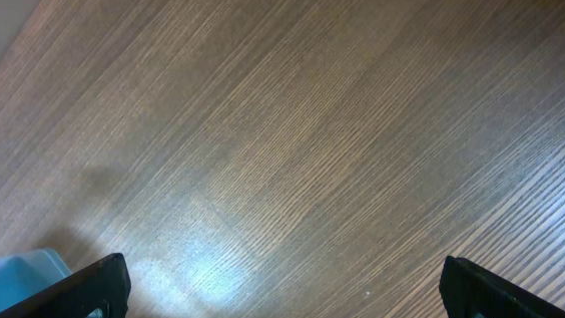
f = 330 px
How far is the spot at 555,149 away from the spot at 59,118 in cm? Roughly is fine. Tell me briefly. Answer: I get 50 cm.
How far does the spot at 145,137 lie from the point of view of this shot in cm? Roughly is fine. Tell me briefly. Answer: It's roughly 35 cm from the lens.
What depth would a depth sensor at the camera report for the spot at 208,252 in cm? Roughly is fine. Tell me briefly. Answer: 34 cm, roughly.
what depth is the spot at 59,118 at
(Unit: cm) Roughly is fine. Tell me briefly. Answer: I'd estimate 37 cm.
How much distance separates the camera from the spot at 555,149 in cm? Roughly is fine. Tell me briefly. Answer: It's 27 cm away.
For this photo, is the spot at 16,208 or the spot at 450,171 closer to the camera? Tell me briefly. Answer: The spot at 450,171 is nearer the lens.
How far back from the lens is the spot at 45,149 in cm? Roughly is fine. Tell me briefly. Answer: 38 cm from the camera.
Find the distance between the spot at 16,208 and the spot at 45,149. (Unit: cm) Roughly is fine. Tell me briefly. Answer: About 8 cm.
